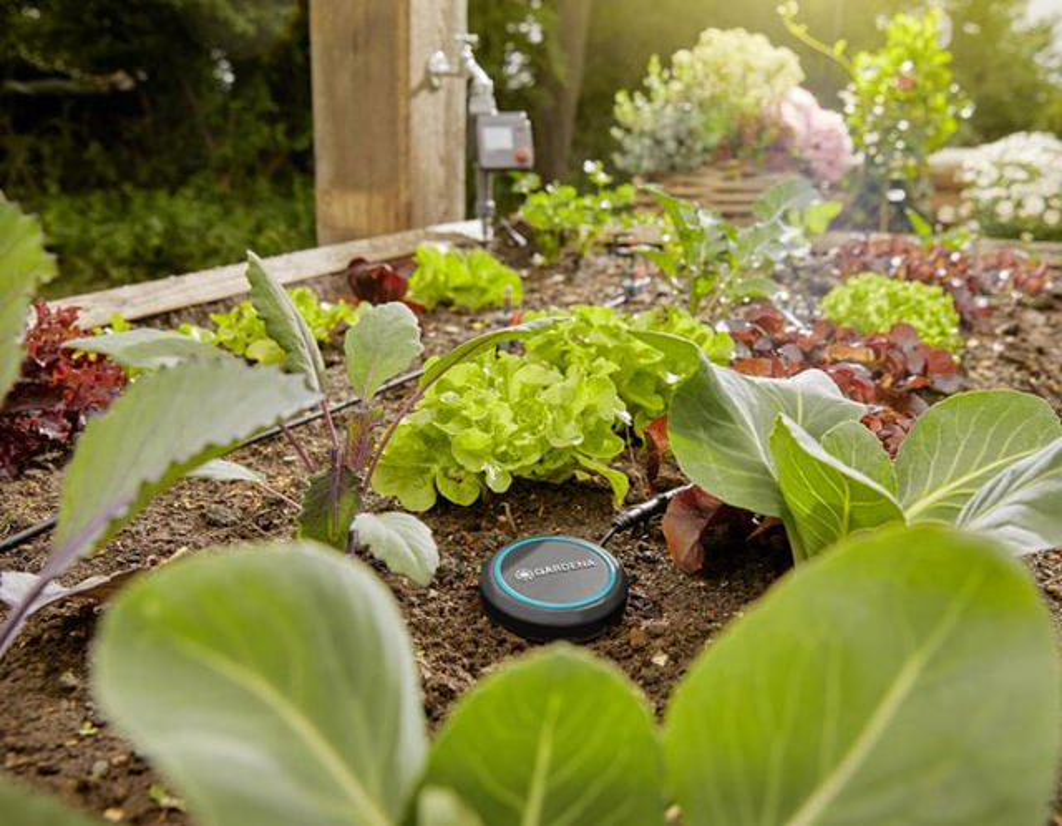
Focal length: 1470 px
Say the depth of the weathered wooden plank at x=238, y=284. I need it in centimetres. about 215.8 cm
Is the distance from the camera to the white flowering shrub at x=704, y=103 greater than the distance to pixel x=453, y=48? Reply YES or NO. YES
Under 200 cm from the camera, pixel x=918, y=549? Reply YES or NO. YES
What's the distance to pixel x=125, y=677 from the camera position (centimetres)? about 90.2 cm
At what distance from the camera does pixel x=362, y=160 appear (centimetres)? about 261.7 cm
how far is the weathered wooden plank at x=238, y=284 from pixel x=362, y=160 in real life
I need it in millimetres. about 544 mm
